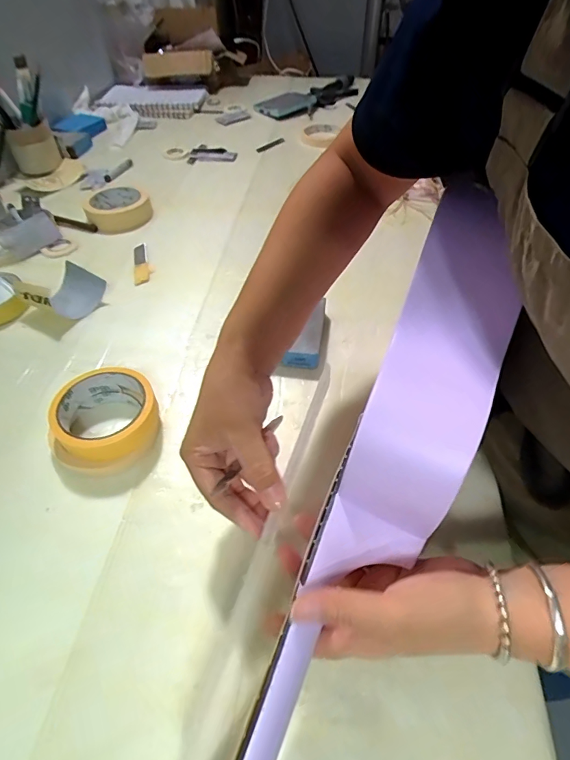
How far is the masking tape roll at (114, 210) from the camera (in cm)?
67.2
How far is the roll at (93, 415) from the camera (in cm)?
40.9
